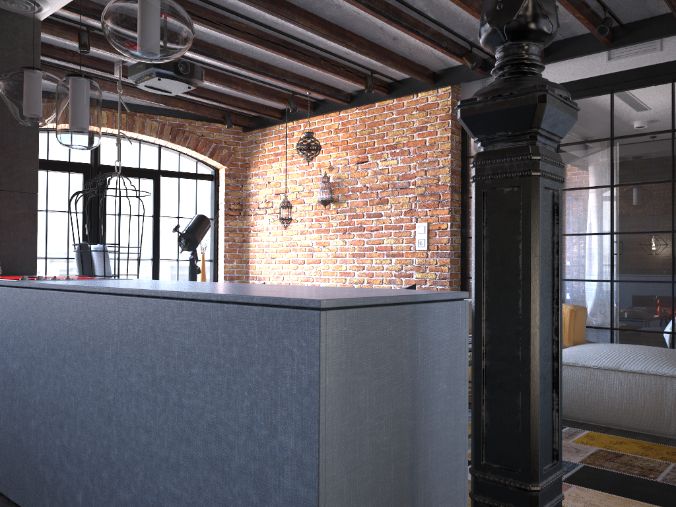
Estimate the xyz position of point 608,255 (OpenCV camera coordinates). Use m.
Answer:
(2.14, -0.02, 4.62)

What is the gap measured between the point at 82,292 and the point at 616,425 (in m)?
2.94

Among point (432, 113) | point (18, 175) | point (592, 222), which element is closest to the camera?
point (18, 175)

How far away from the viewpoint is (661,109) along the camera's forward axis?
4.39 meters

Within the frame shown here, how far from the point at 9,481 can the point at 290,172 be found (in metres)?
4.92

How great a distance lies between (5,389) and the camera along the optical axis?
2.27m

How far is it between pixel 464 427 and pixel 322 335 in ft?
2.13

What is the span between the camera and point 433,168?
216 inches

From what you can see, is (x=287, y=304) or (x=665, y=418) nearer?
(x=287, y=304)

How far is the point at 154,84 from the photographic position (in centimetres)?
410

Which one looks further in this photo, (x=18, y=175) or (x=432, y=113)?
(x=432, y=113)

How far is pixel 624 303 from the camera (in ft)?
14.9

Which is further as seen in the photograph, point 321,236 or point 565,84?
point 321,236

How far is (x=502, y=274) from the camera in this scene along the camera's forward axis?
1.23m

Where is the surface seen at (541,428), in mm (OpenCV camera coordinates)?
(413, 346, 1186)

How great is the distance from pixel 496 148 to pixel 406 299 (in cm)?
41

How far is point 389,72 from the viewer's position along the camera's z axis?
548 centimetres

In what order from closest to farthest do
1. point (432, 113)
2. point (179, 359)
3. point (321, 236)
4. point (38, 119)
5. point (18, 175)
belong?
point (179, 359) < point (38, 119) < point (18, 175) < point (432, 113) < point (321, 236)

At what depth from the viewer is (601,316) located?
15.3ft

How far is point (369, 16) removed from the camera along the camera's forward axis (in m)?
4.26

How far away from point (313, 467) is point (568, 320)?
3540mm

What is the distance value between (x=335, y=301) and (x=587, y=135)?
166 inches

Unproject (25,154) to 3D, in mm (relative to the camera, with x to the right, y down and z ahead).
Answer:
(-1893, -621, 3545)
